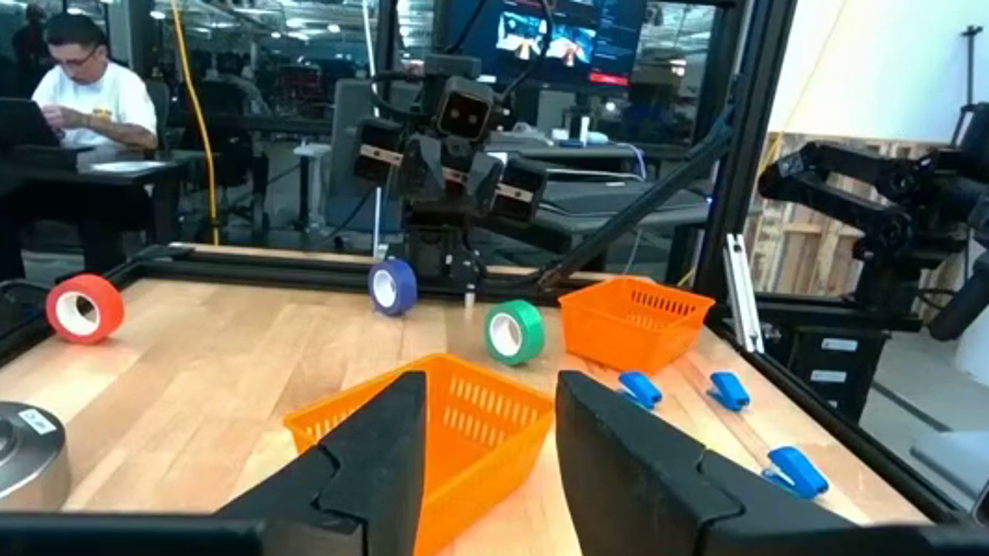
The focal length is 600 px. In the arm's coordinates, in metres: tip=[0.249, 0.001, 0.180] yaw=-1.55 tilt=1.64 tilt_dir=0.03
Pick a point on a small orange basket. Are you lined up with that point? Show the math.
Small orange basket: at (491, 417)
Spot straight below the gripper: below the image
Error right in the image ≈ 0.046 m
Error up in the image ≈ 0.293 m
Image right, in the arm's axes = (cos(yaw), sin(yaw)) = (cos(-1.55), sin(-1.55)) = (0.021, -1.000)
Image up, in the arm's axes = (-sin(yaw), cos(yaw)) = (1.000, 0.021)
Move = error right * image right + error up * image up = 0.046 * (0.021, -1.000) + 0.293 * (1.000, 0.021) = (0.294, -0.040) m
New position = tip + move = (0.249, 0.001) + (0.294, -0.040) = (0.543, -0.039) m
Distance to move = sqrt(0.294^2 + (-0.040)^2) = 0.297 m
Lined up (within 0.02 m)? 0.297 >= 0.02, so no
